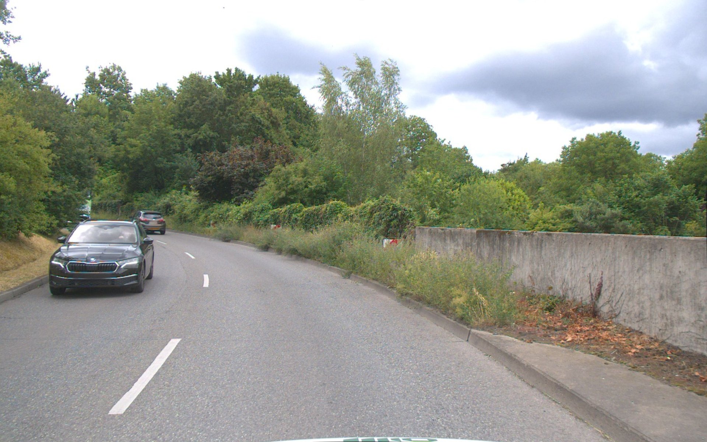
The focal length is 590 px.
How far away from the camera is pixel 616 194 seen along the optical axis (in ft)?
132

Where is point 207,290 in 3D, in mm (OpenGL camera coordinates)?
(-3359, -1532, -13164)

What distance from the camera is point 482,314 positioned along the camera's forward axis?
25.9ft

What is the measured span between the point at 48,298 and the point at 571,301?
9770 mm

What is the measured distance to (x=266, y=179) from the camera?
3909 centimetres

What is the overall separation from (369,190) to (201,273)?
62.6 feet

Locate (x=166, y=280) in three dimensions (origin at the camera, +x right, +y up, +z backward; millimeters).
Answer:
(-4918, -1546, -15196)

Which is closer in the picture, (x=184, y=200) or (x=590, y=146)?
(x=184, y=200)

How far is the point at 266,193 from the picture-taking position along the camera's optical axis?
36.4 meters

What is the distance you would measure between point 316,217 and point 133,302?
1408 centimetres

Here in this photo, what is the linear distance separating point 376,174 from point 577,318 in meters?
28.1

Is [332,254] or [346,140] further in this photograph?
[346,140]

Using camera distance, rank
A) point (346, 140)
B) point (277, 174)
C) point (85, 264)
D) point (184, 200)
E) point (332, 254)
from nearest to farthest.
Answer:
point (85, 264) → point (332, 254) → point (277, 174) → point (346, 140) → point (184, 200)

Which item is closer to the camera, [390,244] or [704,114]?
[390,244]

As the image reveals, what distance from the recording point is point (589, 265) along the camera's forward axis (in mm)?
8102

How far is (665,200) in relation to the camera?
1561 inches

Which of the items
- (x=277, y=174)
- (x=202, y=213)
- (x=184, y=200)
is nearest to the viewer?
(x=277, y=174)

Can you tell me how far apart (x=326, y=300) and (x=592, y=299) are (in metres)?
5.19

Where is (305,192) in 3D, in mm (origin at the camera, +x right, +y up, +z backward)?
(-3108, 1370, -34433)

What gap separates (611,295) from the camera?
753cm

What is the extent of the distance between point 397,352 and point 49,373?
12.3 ft

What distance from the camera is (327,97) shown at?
37541 mm

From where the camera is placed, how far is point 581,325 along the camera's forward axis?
7.20 meters
